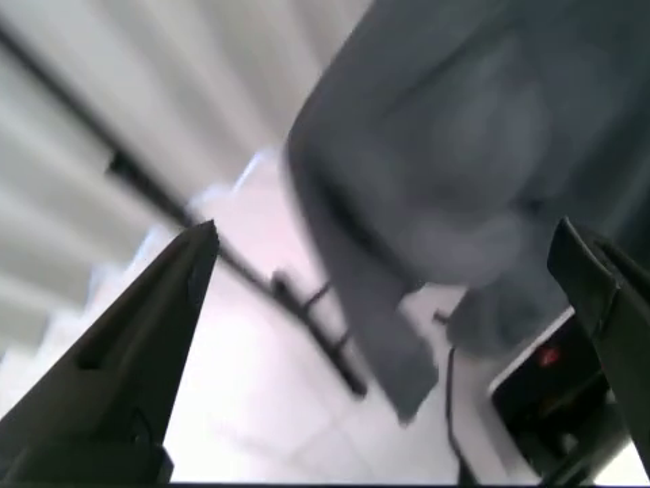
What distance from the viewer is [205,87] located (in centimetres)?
121.9

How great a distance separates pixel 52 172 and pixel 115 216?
234mm

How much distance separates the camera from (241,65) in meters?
1.184

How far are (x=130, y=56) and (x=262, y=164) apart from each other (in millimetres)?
543

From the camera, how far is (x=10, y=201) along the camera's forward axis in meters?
1.094

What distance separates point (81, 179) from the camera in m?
1.182

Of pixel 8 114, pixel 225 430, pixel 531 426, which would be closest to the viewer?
pixel 531 426

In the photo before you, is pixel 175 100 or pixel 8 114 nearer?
pixel 8 114

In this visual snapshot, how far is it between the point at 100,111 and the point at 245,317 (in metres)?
0.649

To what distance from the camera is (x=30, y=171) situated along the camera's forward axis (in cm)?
109.3

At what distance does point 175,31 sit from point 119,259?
720 millimetres

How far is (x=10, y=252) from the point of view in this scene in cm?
118.3

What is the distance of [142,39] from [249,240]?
0.607 metres

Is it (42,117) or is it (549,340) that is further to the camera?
(42,117)

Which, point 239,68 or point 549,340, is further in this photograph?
point 239,68

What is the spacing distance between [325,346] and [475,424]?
46.4 centimetres

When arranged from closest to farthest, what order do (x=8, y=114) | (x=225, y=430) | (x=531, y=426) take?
(x=531, y=426)
(x=8, y=114)
(x=225, y=430)

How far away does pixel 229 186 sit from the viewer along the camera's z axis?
147.5 centimetres

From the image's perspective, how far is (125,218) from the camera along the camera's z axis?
1369 mm

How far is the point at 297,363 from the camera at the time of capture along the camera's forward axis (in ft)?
3.774

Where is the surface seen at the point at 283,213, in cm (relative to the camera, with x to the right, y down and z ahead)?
(-12.7, -9.4, 138.1)

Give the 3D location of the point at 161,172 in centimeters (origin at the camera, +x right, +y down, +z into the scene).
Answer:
(-48.5, -21.1, 133.6)

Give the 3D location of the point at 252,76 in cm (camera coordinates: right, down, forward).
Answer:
(-20.0, -46.4, 123.1)
